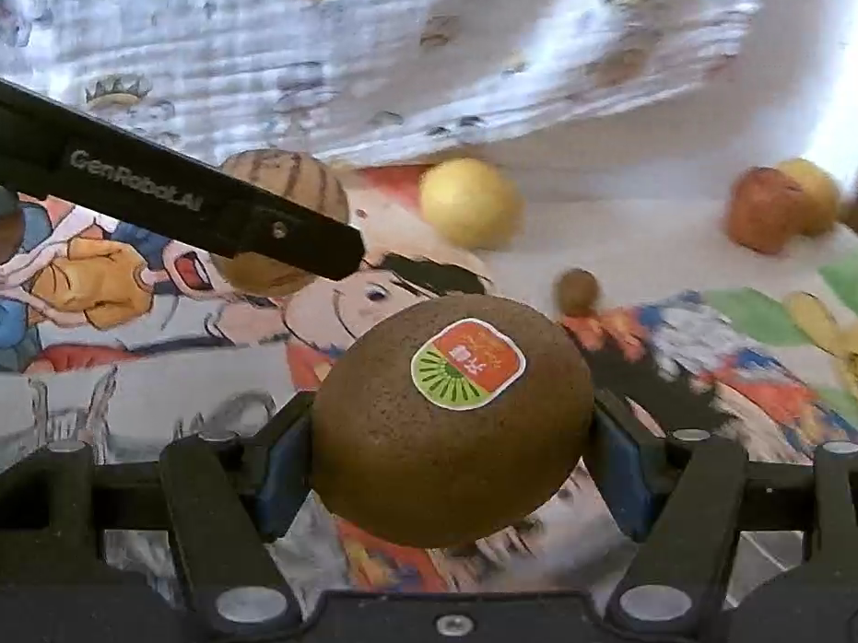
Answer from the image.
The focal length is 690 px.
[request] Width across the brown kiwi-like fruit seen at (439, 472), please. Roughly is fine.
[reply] approx. 5 cm
